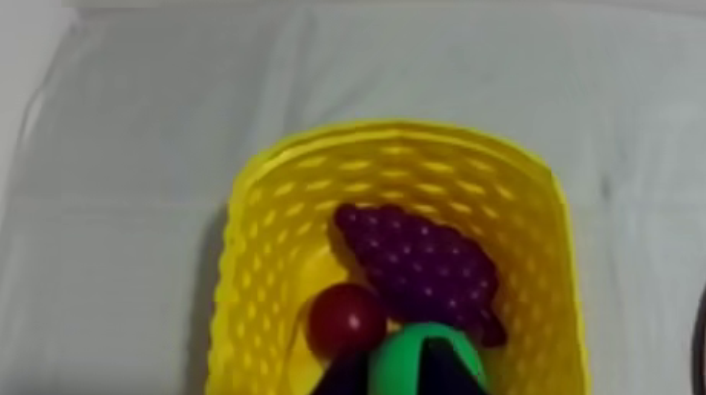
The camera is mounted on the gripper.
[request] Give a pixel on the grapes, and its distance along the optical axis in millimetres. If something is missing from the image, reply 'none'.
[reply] x=417, y=265, 365mm
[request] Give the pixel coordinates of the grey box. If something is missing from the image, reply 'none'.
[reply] none
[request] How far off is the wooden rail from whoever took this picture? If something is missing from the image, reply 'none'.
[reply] none
